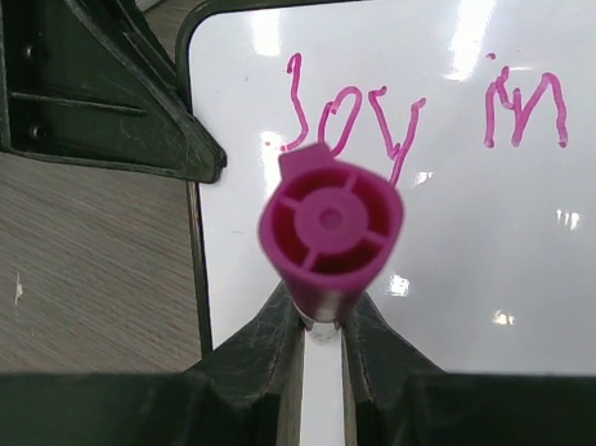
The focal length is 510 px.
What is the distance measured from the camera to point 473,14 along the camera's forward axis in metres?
0.152

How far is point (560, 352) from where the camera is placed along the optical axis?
0.542 feet

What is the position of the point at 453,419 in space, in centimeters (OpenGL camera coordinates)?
(1.0, -1.3, -3.2)

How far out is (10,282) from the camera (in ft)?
1.167

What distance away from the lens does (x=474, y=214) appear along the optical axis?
16.5cm

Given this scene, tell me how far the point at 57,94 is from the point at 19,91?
0.012m

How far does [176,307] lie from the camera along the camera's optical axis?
306 mm

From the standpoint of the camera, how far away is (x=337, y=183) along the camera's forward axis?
2.60 inches

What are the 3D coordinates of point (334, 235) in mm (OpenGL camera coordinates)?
(5, -2, -64)

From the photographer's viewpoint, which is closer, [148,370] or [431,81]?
[431,81]

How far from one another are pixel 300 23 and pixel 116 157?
8.9 centimetres

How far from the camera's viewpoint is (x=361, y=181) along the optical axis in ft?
0.215

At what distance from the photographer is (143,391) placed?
34mm

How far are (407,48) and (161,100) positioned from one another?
93 mm

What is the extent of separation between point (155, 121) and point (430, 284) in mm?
120

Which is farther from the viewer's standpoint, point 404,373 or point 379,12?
point 379,12

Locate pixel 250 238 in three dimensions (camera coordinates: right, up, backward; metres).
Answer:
(-0.019, -0.006, -0.203)

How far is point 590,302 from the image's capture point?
0.157m

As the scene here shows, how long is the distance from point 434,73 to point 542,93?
0.034 metres

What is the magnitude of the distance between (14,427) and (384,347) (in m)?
0.069

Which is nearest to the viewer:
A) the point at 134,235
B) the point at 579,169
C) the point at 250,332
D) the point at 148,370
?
the point at 250,332

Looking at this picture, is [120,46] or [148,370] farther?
[148,370]

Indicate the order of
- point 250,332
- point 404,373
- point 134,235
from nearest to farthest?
point 404,373
point 250,332
point 134,235
